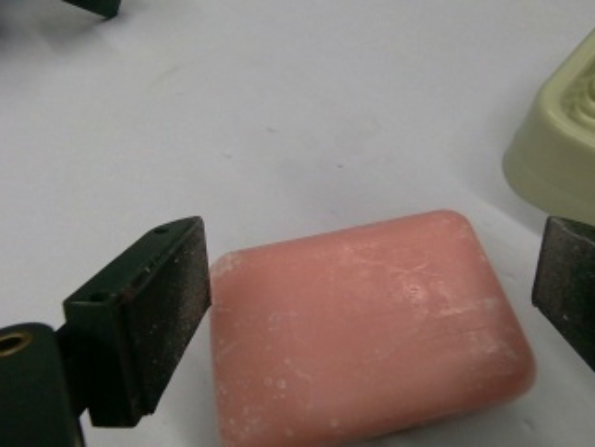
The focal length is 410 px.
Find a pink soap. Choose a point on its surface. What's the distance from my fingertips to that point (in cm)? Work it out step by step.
Where the fingertips would meet: pixel (369, 246), depth ≈ 11.2 cm
Pink soap: pixel (369, 343), depth ≈ 9.7 cm
Forward = object depth - fingertip depth = 9.7 - 11.2 = -1.5 cm
Right of the fingertips ≈ -0.1 cm
Down from the fingertips ≈ 2.2 cm
Distance = √(forward² + right² + down²) = √((-1.5)² + (-0.1)² + 2.2²) = 2.7 cm
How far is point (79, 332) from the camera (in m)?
0.062
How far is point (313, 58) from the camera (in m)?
0.205
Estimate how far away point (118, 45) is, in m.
0.219
